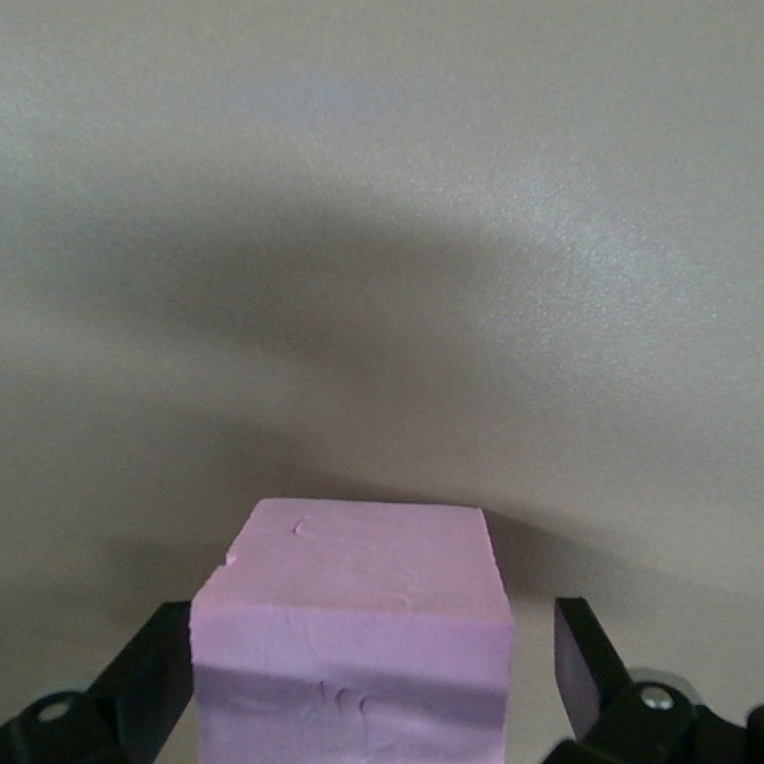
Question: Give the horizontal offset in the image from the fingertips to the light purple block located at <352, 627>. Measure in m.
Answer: Left 0.002 metres

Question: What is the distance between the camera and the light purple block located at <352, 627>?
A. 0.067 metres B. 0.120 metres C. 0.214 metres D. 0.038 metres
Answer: B.

